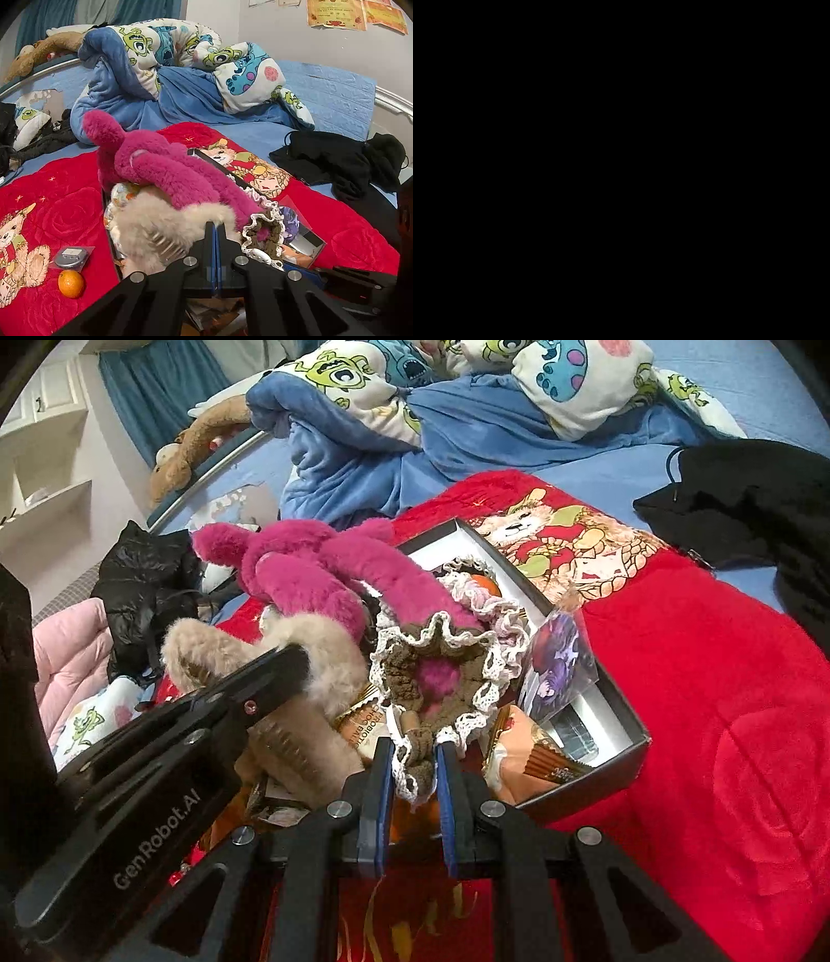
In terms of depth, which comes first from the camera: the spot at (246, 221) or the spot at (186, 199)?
The spot at (186, 199) is nearer.
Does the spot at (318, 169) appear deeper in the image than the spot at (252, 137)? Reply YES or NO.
NO
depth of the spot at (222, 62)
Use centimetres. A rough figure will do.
It's 76 cm away.
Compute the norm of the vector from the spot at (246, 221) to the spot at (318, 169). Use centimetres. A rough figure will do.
That's roughly 34 cm.
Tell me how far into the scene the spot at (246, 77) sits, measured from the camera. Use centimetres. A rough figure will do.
Its depth is about 69 cm.
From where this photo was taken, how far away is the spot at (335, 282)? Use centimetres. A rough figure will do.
Depth: 9 cm.
